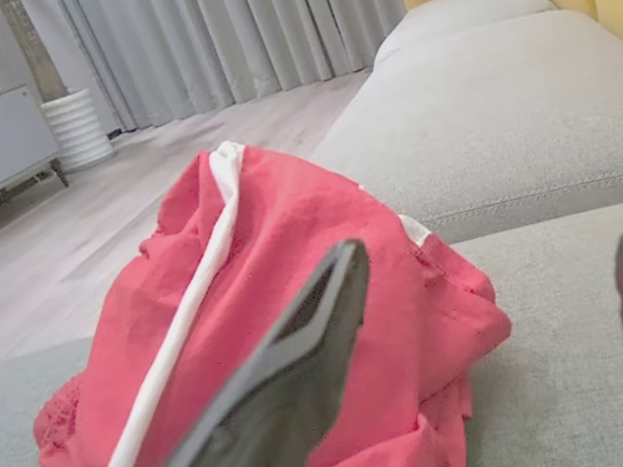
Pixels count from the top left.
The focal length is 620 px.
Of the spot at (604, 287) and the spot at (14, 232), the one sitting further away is the spot at (14, 232).
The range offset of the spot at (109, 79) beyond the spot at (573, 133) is 342.8 cm.
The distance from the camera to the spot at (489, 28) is 132.4 cm.
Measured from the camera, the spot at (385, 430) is 19.7 cm away.
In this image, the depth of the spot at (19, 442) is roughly 40.0 cm.
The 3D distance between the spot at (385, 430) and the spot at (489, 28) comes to 129.8 cm.
